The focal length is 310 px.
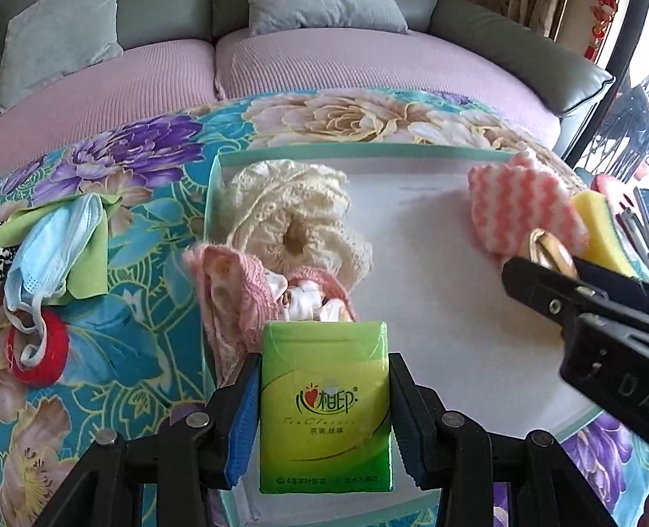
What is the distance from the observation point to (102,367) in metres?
0.143

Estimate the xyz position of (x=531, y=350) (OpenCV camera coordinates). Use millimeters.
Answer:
(139, 56, 169)

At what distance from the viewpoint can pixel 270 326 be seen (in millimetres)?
111

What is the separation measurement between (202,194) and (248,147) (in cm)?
7.0

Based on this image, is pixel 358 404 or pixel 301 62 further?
pixel 301 62

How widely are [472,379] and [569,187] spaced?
0.279 meters

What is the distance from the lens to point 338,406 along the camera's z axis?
0.318 feet

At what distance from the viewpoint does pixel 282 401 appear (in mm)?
98

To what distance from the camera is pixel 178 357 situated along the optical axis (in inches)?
6.07

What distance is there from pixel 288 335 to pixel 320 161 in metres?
0.160

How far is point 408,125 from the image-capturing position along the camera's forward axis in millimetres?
317

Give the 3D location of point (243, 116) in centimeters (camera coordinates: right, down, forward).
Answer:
(-8.7, -16.0, 30.2)

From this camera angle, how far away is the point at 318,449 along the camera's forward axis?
91mm

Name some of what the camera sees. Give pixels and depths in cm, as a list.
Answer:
- white tray (450, 319): 17.9 cm
- pink cloth (242, 298): 12.7 cm
- green tissue pack (327, 402): 9.8 cm

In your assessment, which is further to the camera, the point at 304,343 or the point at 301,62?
the point at 301,62

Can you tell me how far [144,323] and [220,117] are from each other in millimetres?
237

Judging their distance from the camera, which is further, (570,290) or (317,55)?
(317,55)

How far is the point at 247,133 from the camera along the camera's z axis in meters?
0.280
